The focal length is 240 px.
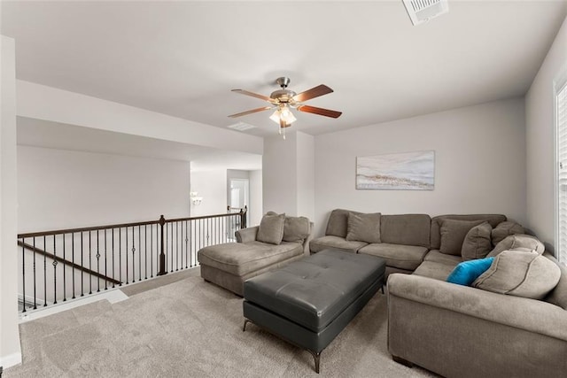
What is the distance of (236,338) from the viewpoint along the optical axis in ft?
6.91

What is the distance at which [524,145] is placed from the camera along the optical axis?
9.66 ft

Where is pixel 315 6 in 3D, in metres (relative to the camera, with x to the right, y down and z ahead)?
(0.20, -1.12, 1.46)

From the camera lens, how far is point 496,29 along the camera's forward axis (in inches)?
66.2

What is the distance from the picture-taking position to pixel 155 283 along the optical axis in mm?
3410

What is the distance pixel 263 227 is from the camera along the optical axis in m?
3.87

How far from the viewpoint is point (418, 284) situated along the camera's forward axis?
1675 millimetres

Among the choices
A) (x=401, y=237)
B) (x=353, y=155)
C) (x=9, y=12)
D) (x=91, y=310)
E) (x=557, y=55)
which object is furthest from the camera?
(x=353, y=155)

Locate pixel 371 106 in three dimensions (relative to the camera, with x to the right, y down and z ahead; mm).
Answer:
(1187, -1109, 3209)

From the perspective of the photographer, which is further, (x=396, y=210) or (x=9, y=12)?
(x=396, y=210)

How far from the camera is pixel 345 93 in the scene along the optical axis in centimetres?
275

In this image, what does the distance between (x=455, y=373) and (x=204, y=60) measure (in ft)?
9.71

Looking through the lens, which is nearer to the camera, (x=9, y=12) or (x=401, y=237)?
(x=9, y=12)

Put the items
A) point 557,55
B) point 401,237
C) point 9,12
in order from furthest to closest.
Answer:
point 401,237, point 557,55, point 9,12

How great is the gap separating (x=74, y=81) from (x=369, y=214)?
4.13 m

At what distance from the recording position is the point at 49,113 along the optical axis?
2523 mm

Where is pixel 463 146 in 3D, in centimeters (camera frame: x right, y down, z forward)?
(252, -59, 333)

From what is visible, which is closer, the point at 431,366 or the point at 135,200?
the point at 431,366

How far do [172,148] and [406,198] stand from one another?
3966mm

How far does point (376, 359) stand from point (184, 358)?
4.89ft

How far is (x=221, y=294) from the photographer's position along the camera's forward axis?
9.89 ft

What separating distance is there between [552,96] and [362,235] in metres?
2.54

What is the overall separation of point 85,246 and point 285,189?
152 inches
